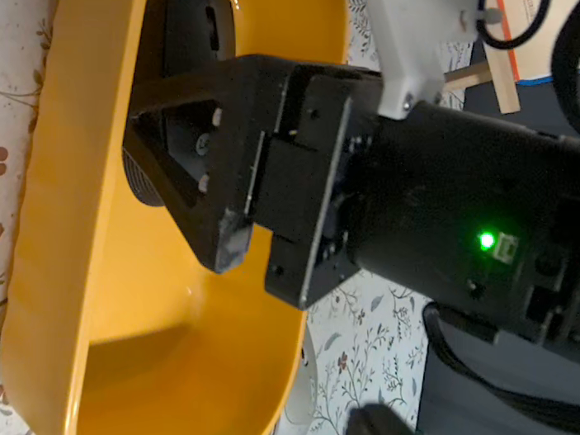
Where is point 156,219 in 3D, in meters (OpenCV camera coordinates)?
(-0.071, 0.002, 0.291)

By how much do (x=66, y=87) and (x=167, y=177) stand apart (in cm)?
5.1

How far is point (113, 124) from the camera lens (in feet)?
0.565

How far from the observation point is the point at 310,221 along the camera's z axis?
16.1 centimetres

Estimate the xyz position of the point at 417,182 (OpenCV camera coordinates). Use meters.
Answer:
(0.033, -0.010, 0.172)

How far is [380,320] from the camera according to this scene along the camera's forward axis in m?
0.622

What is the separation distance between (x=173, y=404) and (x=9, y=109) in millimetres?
168

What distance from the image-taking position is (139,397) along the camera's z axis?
29.1cm

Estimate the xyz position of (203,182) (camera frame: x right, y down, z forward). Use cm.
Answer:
(-3.0, -1.1, 18.8)

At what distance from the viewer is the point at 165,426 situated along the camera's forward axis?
0.916 ft

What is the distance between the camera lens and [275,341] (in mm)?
321

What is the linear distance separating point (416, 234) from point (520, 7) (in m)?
0.352

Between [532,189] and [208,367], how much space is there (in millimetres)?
210

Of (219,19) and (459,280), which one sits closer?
(459,280)

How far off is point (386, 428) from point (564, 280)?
0.280 ft

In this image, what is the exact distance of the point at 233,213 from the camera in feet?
0.561

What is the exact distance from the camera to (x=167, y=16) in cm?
21.3

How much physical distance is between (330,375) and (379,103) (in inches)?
15.65

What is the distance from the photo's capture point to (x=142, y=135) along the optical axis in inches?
8.06
